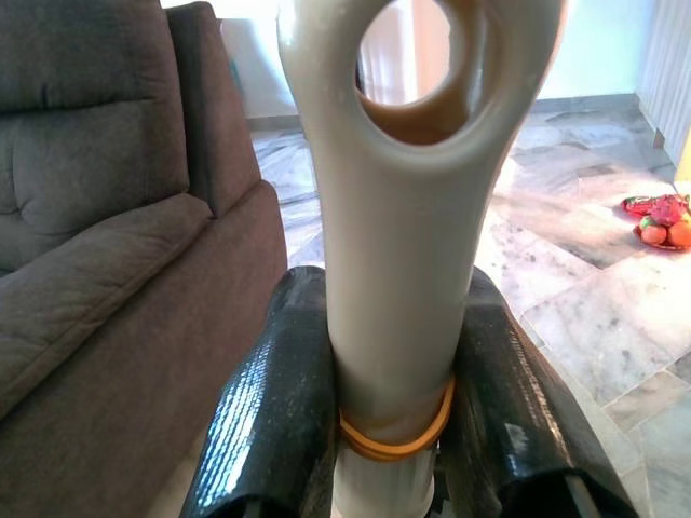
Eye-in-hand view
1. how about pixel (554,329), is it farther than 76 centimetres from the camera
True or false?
True
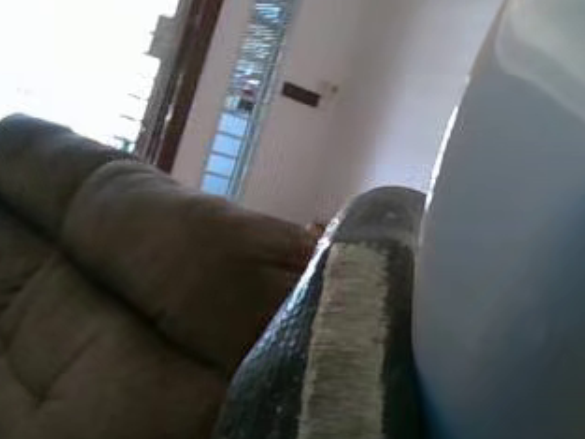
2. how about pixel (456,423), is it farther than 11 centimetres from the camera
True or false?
False
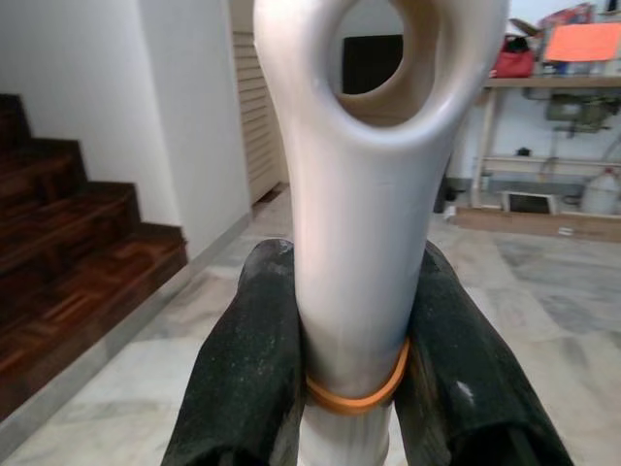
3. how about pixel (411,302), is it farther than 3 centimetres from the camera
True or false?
True
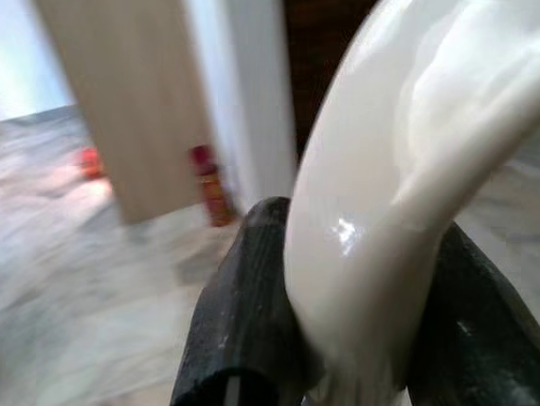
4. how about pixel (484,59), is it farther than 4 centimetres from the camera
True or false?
True
